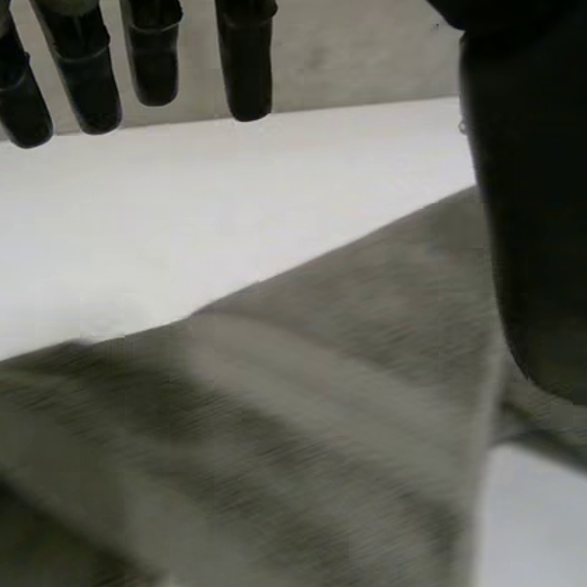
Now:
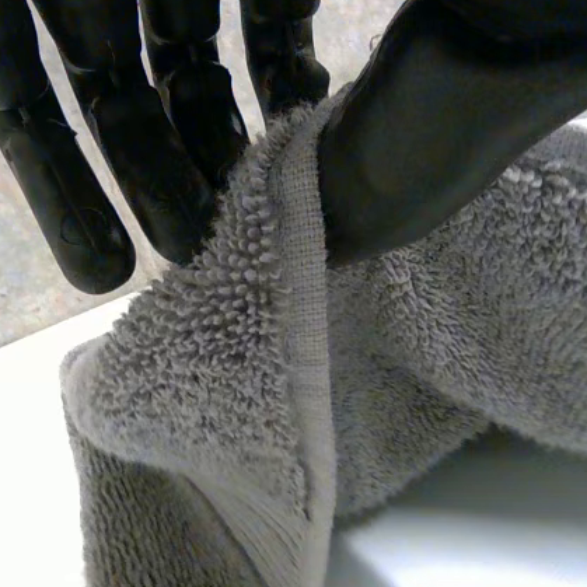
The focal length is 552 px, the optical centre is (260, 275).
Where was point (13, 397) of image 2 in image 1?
[39, 186]
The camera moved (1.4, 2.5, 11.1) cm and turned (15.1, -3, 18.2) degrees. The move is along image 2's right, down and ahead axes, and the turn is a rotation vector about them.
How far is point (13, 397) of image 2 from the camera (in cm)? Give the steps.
In image 1: (39, 186)
Lens distortion: small
Without the rotation = (39, 186) rotated by (-15.1, 3, -18.2) degrees = (76, 399)
Parallax in x = 76 - 13 = 63 px
Pixels from centre = 76 - 260 = -184 px
Depth = (focal length × move right - pixels from centre × move ahead) / parallax = (552 × 1.4 - (-184) × 11.1) / 63 = (772.8 - (-2042.4)) / 63 = 2815.2 / 63 = 44.7 cm
